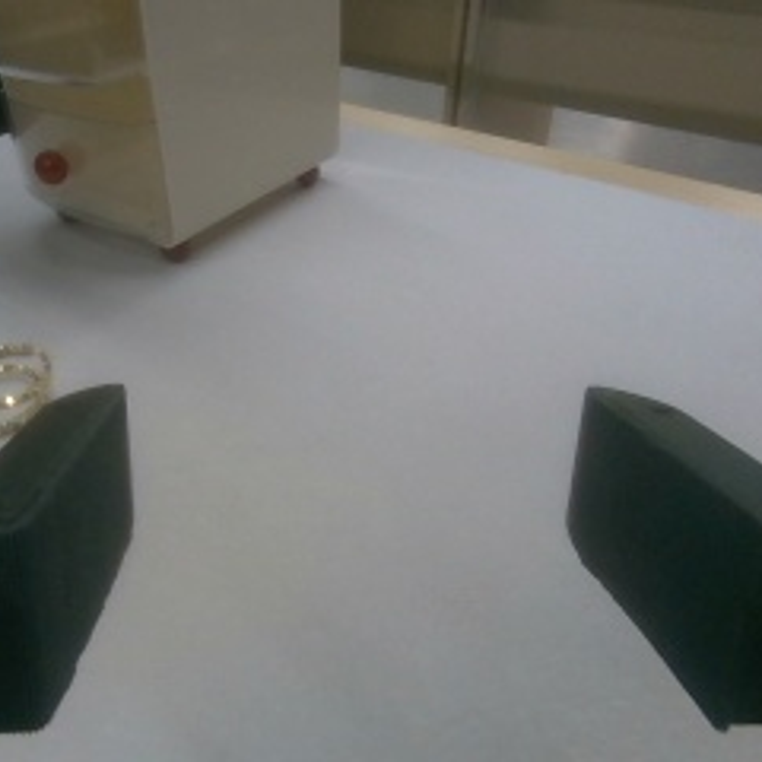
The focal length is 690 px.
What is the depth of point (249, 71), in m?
0.36
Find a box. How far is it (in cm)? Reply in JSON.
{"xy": [173, 109], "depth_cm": 32.9}
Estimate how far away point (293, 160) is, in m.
0.42
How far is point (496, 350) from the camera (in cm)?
30.8
